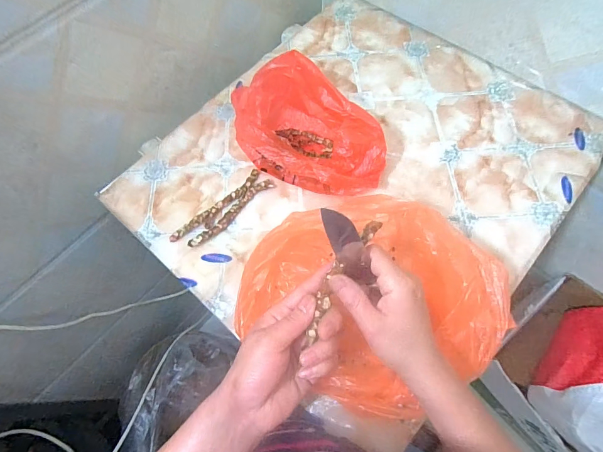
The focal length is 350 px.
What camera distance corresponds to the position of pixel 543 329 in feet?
2.705

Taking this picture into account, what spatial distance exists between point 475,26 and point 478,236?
0.330 meters

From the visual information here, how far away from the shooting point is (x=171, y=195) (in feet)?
1.642

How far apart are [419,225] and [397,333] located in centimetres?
14.2

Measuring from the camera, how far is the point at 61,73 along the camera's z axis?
17.16 inches

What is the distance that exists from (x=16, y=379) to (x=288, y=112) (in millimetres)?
746

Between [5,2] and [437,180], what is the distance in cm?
52.5

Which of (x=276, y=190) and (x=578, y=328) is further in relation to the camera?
(x=578, y=328)

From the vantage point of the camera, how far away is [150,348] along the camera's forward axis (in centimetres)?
95.1

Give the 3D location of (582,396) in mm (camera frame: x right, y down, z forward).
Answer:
(461, 279, 577)

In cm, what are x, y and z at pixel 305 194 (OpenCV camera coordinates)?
(0.6, -4.3, 48.1)

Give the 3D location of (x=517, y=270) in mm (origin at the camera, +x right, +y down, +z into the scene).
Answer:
(261, 54, 426)

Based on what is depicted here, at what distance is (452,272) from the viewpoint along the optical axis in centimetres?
35.3

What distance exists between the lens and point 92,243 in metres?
0.638

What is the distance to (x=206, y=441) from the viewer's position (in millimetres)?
272

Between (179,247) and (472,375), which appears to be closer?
(472,375)

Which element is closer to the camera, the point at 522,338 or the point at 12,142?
the point at 12,142

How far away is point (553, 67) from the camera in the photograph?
1.658 ft

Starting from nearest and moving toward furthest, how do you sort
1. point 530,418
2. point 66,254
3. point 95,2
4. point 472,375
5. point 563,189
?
point 472,375
point 95,2
point 563,189
point 66,254
point 530,418

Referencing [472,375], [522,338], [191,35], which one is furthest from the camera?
[522,338]

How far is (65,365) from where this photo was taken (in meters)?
0.784

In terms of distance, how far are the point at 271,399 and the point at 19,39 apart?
0.451 m

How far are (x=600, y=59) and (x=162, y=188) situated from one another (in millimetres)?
618
